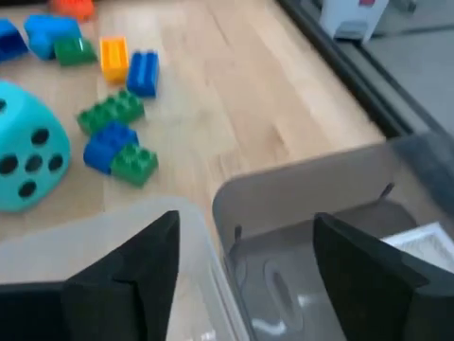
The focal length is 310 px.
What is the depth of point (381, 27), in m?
2.144
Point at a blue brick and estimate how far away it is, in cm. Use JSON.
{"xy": [142, 79], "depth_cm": 35.2}
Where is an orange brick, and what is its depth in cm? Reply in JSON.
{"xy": [113, 45], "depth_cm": 38.9}
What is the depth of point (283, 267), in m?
0.244
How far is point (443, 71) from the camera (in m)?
1.851
